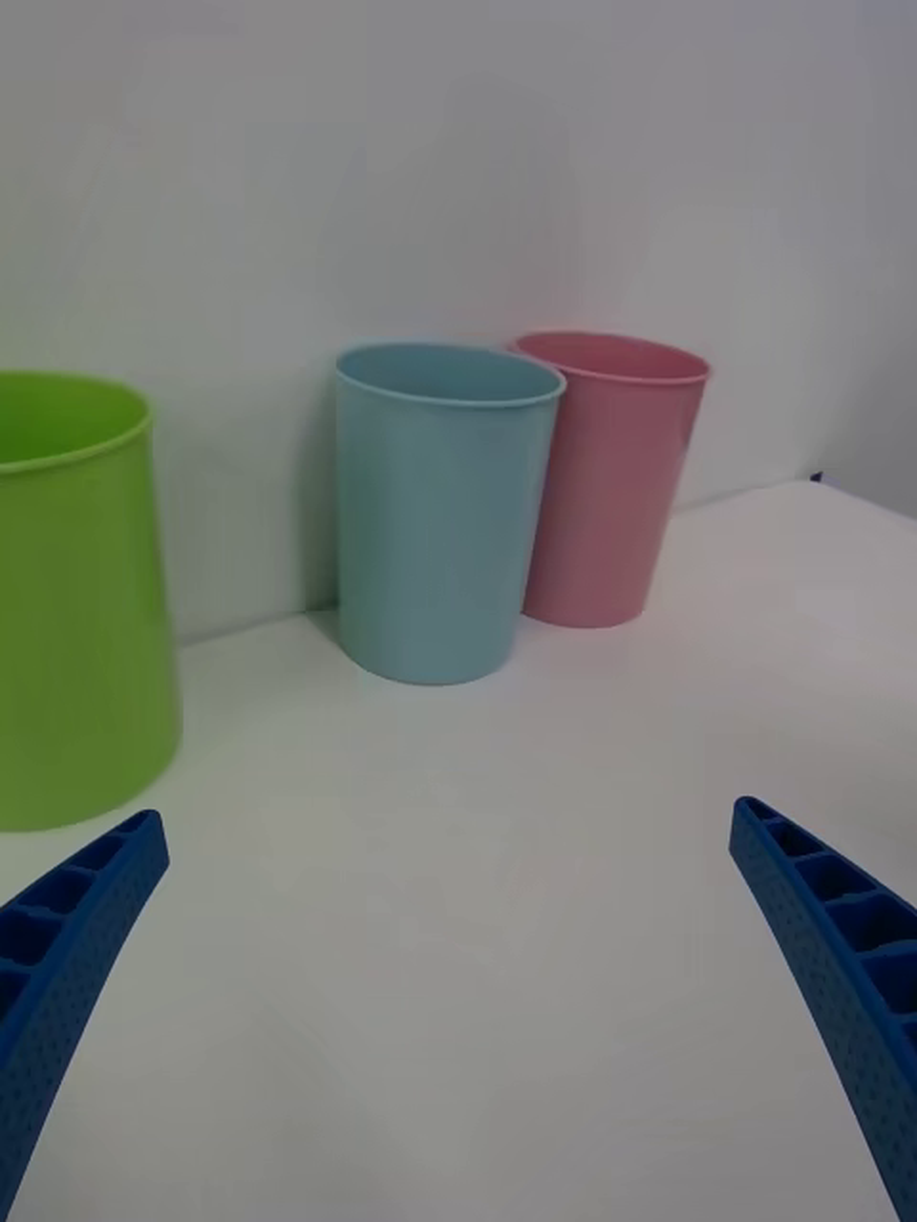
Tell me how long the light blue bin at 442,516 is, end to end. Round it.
Approx. 27 centimetres
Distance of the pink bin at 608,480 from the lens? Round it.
Approx. 60 centimetres
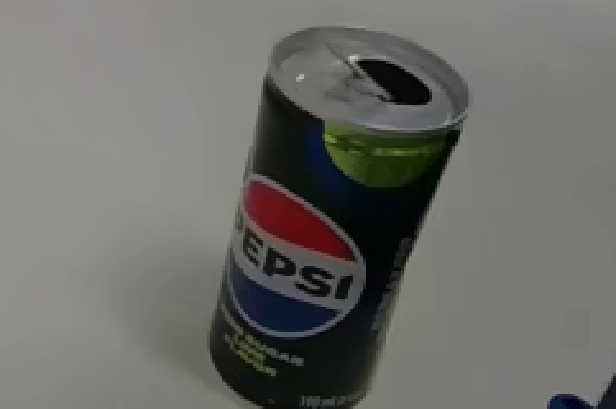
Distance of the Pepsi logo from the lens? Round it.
Approx. 25 centimetres
